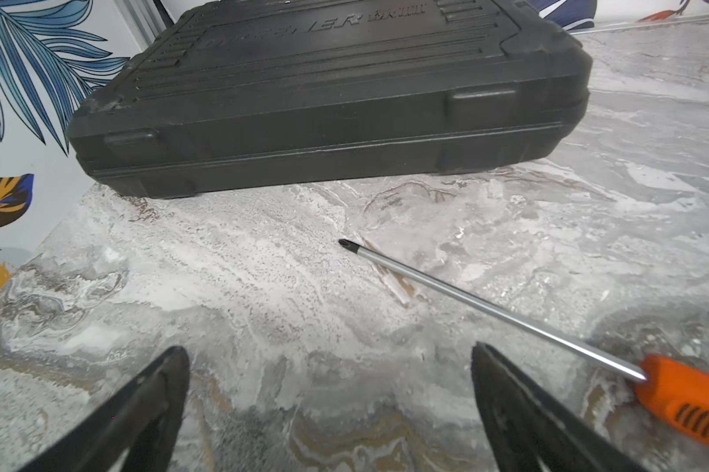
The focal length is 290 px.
Operator: Which direction along the image's vertical axis must the gripper shift to point at the black case at [412, 72]?
Robot: up
Operator: If I wanted my jaws lined up with the screwdriver at [677, 395], how far would I slide sideways? (in inches)
Robot: 5.0 right
Operator: Depth estimate for the screwdriver at [677, 395], please. (in inches) Just the number.
Robot: 4.2
Operator: From the hand camera, give the screwdriver at [677, 395]'s vertical offset from the gripper centerline. (in inches)
Robot: 0.9 down
